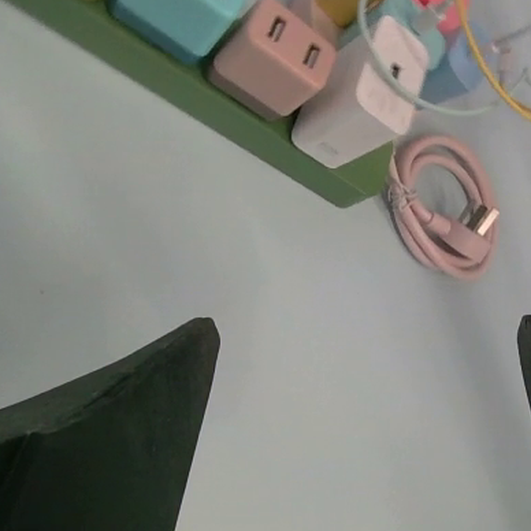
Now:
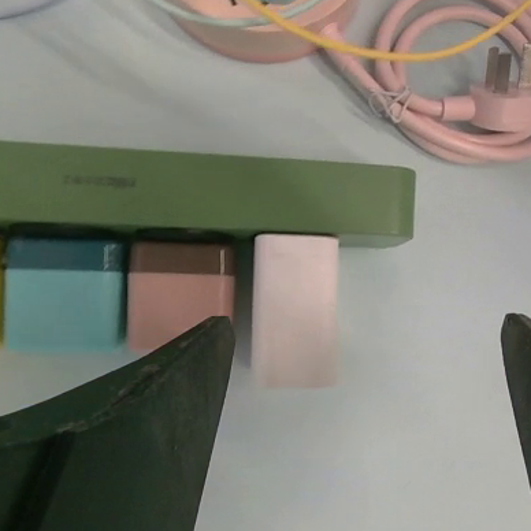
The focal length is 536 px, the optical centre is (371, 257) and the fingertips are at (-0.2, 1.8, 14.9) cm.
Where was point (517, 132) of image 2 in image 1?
[469, 258]
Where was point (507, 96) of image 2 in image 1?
[473, 232]
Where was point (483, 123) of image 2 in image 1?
[451, 242]
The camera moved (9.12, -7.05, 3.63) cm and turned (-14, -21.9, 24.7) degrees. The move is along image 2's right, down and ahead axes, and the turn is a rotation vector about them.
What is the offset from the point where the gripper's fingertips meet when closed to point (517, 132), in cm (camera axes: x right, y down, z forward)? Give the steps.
Same point in image 1: (469, 258)
Lens distortion: small
With the camera's turn undone = (469, 258) rotated by (14, 21.9, -24.7) degrees = (670, 15)
Disparity in x = 670 - 517 = 153 px
Pixels from centre = 670 - 371 = 299 px
Depth = (focal length * move right - pixels from centre * move ahead) / disparity = (536 * 9.12 - 299 * 3.63) / 153 = (4888.32 - 1085.37) / 153 = 3802.95 / 153 = 24.9 cm
Right of the camera = (x - centre x) * depth / focal length = (517 - 371) * 24.9 / 536 = 6.8 cm
Down from the camera = (y - centre y) * depth / focal length = (132 - 257) * 24.9 / 536 = -5.8 cm
Offset = (right, down, depth) - fingertips = (6.8, -5.8, 24.9) - (-0.2, 1.8, 14.9) = (7.0, -7.6, 10.0) cm
Is that point where the fingertips would close? no
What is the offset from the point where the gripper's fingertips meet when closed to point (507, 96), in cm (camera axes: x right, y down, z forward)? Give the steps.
Same point in image 1: (473, 232)
Lens distortion: small
With the camera's turn undone = (473, 232) rotated by (14, 21.9, -24.7) degrees = (664, -17)
Disparity in x = 664 - 507 = 157 px
Pixels from centre = 664 - 371 = 293 px
Depth = (focal length * move right - pixels from centre * move ahead) / disparity = (536 * 9.12 - 293 * 3.63) / 157 = (4888.32 - 1063.59) / 157 = 3824.73 / 157 = 24.4 cm
Right of the camera = (x - centre x) * depth / focal length = (507 - 371) * 24.4 / 536 = 6.2 cm
Down from the camera = (y - centre y) * depth / focal length = (96 - 257) * 24.4 / 536 = -7.3 cm
Offset = (right, down, depth) - fingertips = (6.2, -7.3, 24.4) - (-0.2, 1.8, 14.9) = (6.4, -9.1, 9.5) cm
Is that point where the fingertips would close? no
